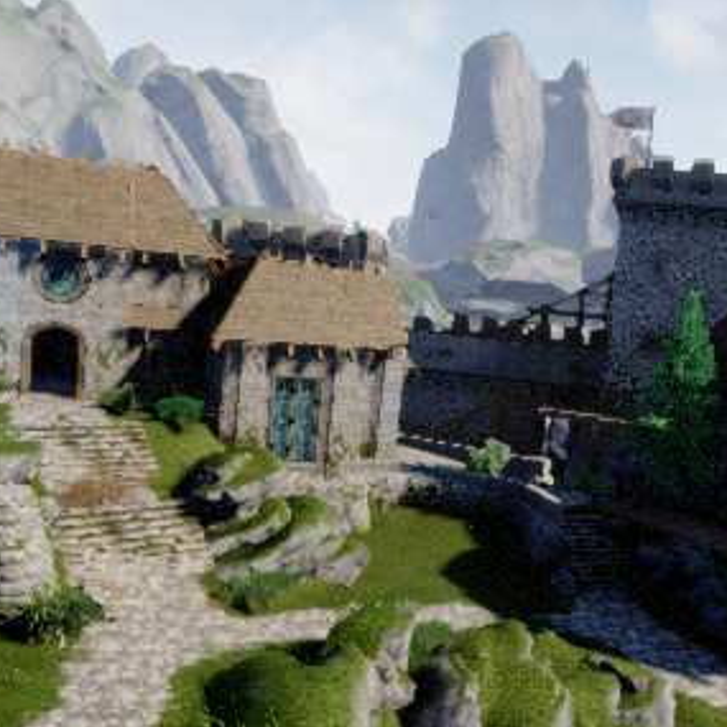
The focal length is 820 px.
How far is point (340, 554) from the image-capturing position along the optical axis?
27.8 metres

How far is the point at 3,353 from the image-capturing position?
106 ft

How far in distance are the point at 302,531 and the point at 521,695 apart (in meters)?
9.40

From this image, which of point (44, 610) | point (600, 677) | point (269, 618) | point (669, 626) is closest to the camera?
point (44, 610)

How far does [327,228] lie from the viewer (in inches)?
2291

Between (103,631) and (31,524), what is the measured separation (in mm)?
3293

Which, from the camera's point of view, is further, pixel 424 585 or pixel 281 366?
pixel 281 366

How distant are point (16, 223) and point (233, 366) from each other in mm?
9114

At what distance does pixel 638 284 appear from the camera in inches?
2067

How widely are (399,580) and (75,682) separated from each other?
12.8 metres

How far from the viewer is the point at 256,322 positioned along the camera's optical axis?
3281cm

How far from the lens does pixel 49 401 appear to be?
1269 inches

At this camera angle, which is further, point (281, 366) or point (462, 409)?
point (462, 409)

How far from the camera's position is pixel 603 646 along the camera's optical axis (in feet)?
80.9

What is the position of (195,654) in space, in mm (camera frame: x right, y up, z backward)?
(-4047, -7346, -21506)

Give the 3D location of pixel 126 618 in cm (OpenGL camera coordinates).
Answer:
(-615, -688, -2325)

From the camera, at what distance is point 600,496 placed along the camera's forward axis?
36904 millimetres

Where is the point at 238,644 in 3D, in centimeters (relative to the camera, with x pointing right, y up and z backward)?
(-311, -743, -2235)

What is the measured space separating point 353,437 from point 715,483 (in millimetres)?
16529

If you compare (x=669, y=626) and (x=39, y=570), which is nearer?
(x=39, y=570)

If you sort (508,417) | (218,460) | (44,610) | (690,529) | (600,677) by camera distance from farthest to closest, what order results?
1. (508,417)
2. (690,529)
3. (218,460)
4. (600,677)
5. (44,610)

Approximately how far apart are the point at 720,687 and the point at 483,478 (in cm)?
1491

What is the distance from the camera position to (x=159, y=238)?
3388 centimetres
